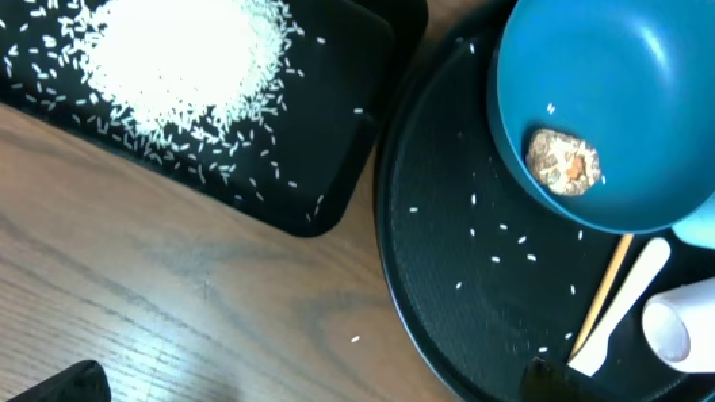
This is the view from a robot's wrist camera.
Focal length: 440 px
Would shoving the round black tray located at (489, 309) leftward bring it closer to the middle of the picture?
yes

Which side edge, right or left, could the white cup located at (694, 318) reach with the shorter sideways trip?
right

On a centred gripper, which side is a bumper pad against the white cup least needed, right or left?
left

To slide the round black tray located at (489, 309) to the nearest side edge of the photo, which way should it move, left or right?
right

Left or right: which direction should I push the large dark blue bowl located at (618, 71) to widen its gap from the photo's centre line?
right

